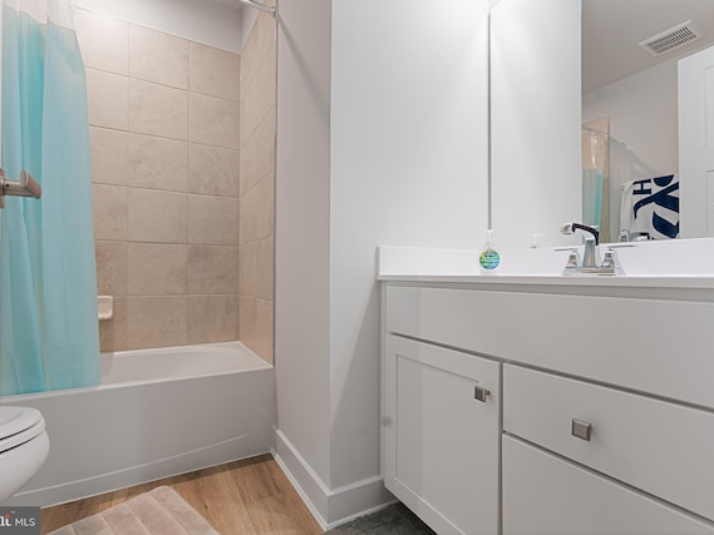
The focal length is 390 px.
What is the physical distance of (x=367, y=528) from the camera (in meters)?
1.25

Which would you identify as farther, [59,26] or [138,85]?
[138,85]

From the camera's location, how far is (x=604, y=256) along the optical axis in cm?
120

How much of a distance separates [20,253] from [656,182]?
2.16m

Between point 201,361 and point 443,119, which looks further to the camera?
point 201,361

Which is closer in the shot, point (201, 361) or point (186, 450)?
point (186, 450)

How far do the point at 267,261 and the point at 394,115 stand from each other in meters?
0.98

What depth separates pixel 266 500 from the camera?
1.46 m

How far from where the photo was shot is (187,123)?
2428mm

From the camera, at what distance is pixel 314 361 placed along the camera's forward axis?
56.3 inches

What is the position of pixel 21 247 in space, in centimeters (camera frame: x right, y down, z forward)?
(-123, -7, 141)

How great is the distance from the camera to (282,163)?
180 cm

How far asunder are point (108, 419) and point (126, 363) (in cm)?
73

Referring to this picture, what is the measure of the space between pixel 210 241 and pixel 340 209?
150cm

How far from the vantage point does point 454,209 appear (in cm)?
158

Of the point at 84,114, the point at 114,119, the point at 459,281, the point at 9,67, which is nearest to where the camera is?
the point at 459,281

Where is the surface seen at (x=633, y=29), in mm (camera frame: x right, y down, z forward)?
(902, -780, 1268)

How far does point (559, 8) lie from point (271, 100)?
1313mm

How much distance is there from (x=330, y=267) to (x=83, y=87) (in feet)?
4.51

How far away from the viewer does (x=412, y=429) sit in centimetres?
121

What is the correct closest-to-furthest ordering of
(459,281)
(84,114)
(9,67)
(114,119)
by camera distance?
(459,281)
(9,67)
(84,114)
(114,119)

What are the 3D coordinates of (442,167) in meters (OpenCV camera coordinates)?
(0.34, -0.40, 1.55)

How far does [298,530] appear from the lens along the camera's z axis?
128 centimetres
